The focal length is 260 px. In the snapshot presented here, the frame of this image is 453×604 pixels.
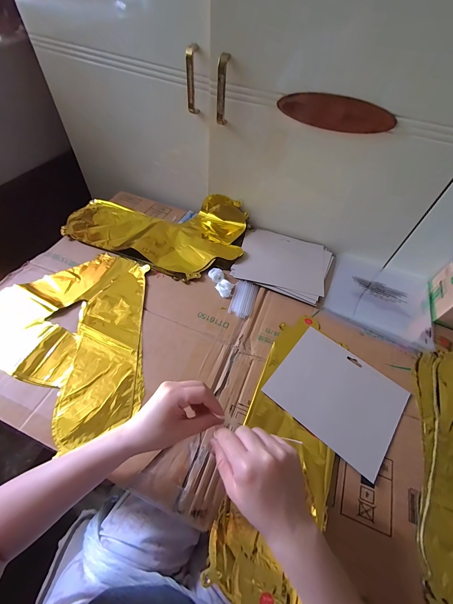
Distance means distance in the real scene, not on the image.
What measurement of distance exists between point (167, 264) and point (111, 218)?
226 mm

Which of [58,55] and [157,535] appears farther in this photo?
[58,55]

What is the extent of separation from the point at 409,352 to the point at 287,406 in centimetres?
27.0

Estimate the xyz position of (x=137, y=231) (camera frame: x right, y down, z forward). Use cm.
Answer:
(-21.2, -16.8, 62.4)

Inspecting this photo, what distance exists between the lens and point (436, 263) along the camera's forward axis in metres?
0.589

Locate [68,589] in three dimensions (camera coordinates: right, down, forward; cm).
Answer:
(-23.3, 42.5, 39.0)

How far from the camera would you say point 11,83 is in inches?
29.84

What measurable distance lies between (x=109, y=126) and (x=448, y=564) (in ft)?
4.112

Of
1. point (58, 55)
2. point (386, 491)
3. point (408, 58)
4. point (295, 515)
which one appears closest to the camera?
point (295, 515)

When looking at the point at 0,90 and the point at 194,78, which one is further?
the point at 0,90

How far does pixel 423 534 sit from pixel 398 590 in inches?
2.79

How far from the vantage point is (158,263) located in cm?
56.8

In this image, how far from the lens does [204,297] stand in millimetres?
534

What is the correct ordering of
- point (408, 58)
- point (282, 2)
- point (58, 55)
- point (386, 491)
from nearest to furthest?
point (386, 491) < point (408, 58) < point (58, 55) < point (282, 2)

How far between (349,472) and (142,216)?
0.678 m

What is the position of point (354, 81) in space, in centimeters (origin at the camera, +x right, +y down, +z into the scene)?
(29.9, -51.7, 61.3)

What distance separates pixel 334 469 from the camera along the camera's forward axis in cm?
37.6

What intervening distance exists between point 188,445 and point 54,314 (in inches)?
13.25

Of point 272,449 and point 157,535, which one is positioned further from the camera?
point 157,535

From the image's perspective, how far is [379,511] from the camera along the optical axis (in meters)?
0.354

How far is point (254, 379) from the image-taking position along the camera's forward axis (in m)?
0.441

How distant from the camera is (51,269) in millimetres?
551

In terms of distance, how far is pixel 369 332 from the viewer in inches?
20.39
